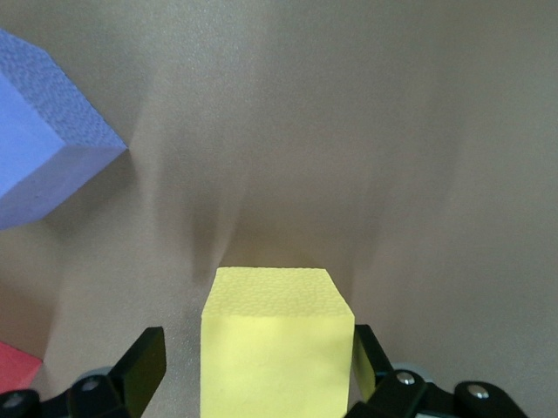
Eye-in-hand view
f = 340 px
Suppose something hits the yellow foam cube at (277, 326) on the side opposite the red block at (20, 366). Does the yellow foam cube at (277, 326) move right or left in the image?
left

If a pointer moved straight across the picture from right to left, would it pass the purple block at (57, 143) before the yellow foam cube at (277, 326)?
no

